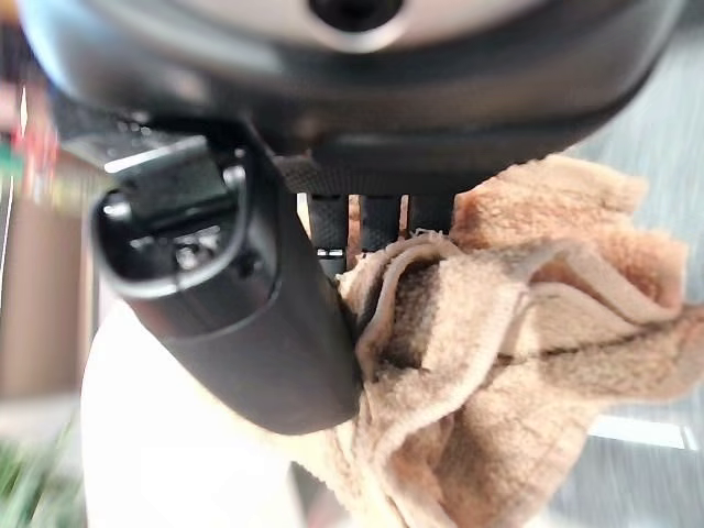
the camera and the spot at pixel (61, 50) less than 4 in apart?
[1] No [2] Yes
[2]

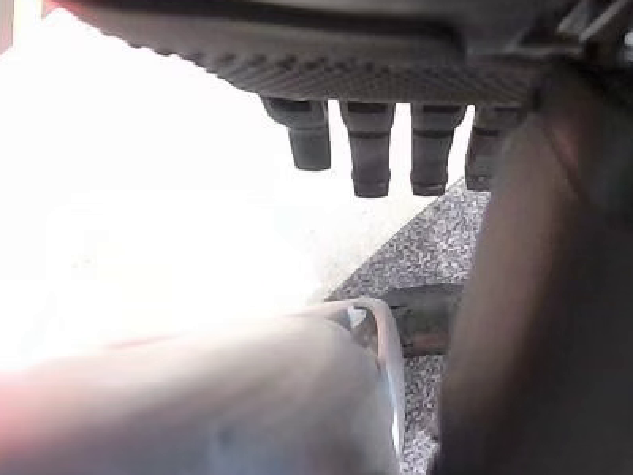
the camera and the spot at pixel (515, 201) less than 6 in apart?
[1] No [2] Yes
[2]

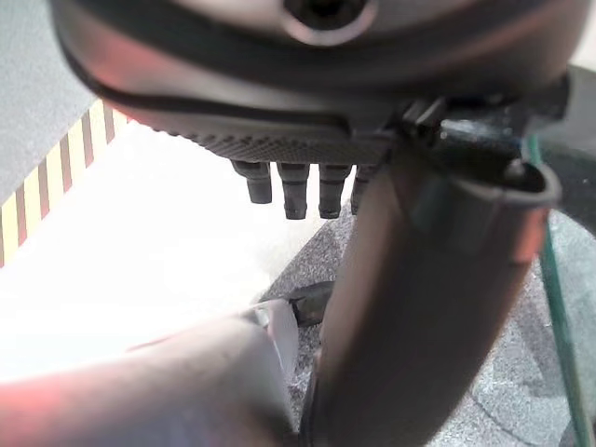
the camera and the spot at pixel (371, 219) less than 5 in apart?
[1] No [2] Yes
[2]

